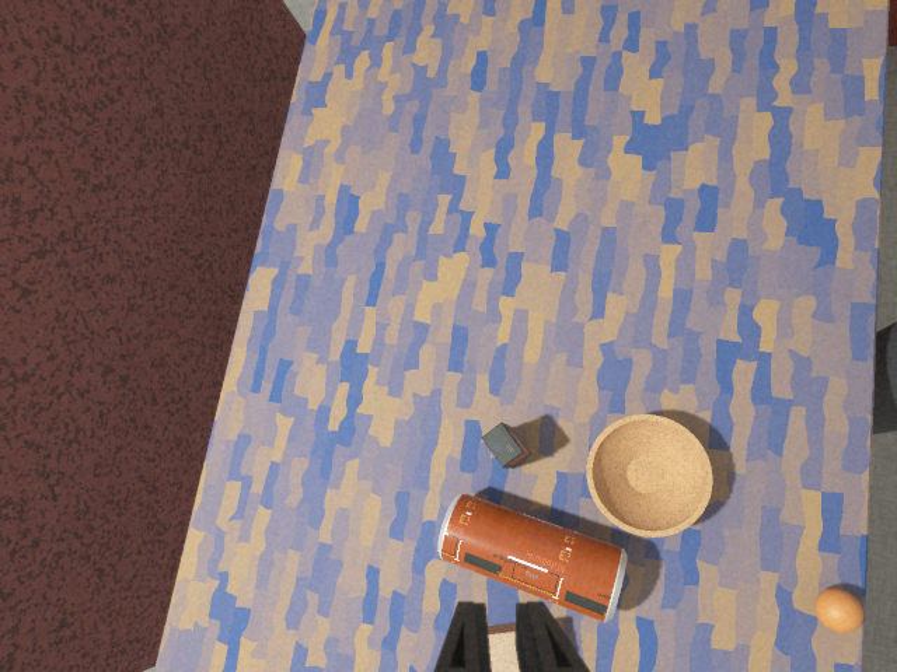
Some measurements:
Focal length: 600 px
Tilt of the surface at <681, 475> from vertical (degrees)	45
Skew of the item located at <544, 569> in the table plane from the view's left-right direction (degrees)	18
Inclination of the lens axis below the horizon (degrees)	70
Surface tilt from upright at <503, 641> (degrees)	89
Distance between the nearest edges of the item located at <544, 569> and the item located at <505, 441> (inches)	1.2
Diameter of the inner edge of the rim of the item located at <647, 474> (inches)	3.1
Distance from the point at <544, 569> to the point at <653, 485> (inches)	4.4
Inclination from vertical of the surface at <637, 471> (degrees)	90
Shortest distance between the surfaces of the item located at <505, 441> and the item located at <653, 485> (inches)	1.8
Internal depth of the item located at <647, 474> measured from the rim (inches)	1.2
